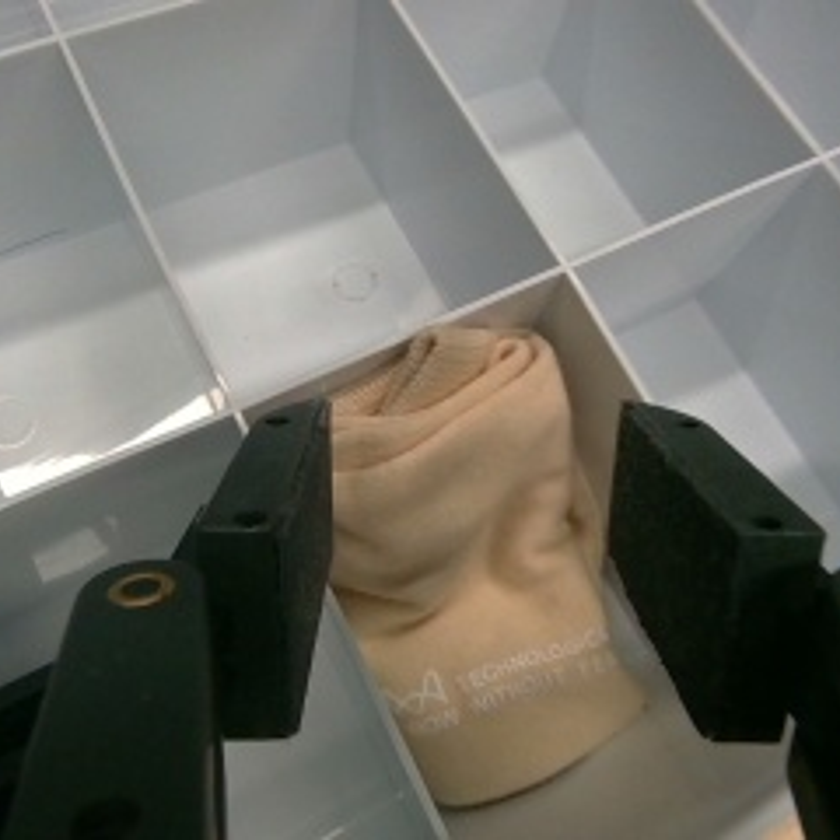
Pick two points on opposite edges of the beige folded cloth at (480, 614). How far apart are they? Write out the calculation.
True size ~ 7.9 cm
Edges: (414, 342), (524, 790)
Size in pixels = sqrt((524 - 414)**2 + (790 - 342)**2) = 461 px
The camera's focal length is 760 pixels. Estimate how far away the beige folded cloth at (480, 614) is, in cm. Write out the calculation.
Distance = focal length * true size / size in pixels = 760 * 7.9 / 461 = 13.0 cm
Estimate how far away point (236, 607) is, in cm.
7.1
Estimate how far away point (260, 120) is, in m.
0.18
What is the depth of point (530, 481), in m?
0.14
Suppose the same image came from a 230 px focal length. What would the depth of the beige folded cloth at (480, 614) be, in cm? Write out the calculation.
Distance = focal length * true size / size in pixels = 230 * 7.9 / 461 = 3.9 cm
